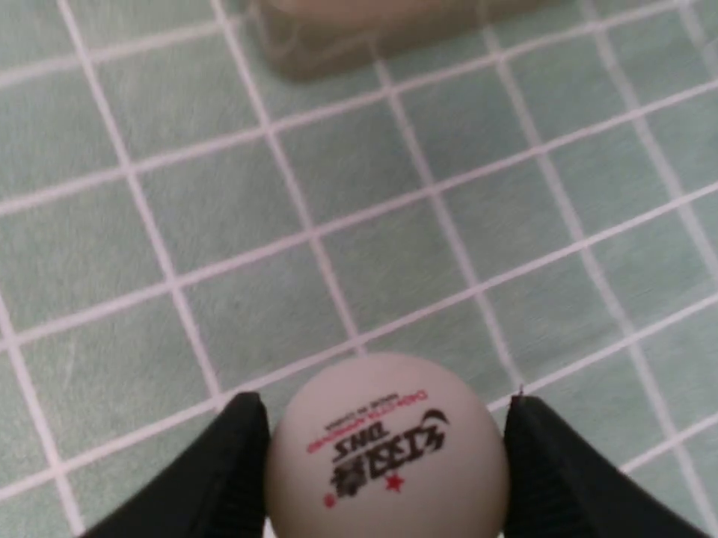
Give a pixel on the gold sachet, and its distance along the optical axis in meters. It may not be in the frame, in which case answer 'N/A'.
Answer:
N/A
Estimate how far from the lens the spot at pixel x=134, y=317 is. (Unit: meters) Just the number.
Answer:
0.200
